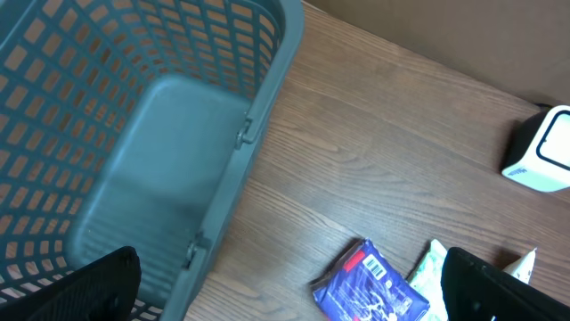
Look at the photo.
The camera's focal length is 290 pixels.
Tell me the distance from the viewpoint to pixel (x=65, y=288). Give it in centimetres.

about 6.5 centimetres

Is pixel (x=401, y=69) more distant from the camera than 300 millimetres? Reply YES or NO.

YES

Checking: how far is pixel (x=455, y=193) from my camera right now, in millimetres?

about 513 millimetres

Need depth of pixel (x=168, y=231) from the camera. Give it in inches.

about 18.5 inches

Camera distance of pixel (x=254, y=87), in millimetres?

about 473 millimetres

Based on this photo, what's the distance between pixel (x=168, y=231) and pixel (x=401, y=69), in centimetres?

about 52.1 centimetres

